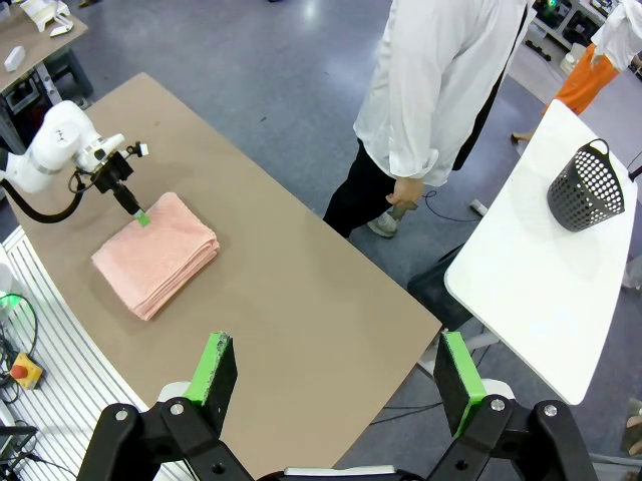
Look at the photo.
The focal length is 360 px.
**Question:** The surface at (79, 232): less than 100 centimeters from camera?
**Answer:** yep

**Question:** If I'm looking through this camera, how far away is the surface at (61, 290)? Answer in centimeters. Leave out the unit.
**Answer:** 71.3

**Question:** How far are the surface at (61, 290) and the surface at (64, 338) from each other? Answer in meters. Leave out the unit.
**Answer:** 0.181

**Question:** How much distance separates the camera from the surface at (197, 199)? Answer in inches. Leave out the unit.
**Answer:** 33.8

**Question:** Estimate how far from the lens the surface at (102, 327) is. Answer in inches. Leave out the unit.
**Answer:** 27.6

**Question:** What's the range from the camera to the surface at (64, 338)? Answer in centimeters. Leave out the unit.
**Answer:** 79.2

